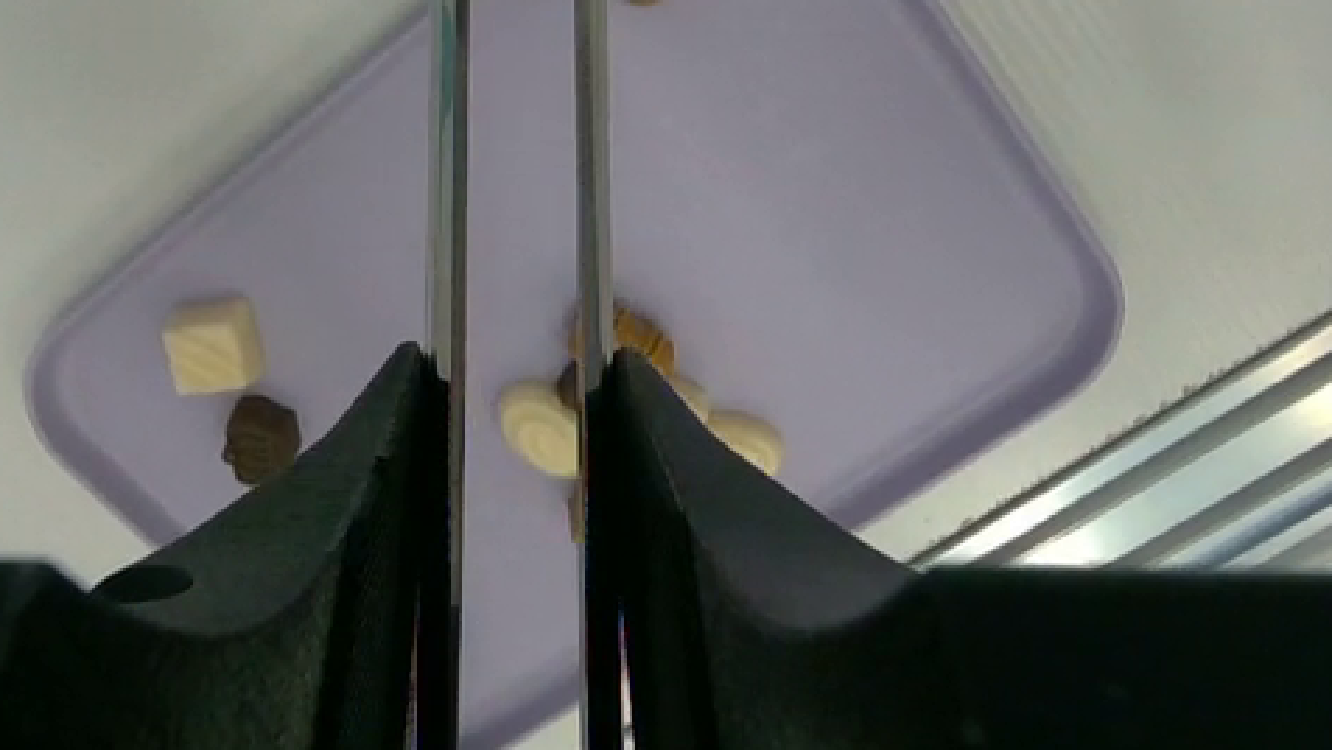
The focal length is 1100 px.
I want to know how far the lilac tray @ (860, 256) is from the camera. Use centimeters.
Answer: 34.4 cm.
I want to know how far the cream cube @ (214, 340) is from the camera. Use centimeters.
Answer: 34.2 cm.
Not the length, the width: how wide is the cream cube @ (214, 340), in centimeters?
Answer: 2.9 cm.
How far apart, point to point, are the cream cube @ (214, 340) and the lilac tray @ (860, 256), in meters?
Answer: 0.203 m.
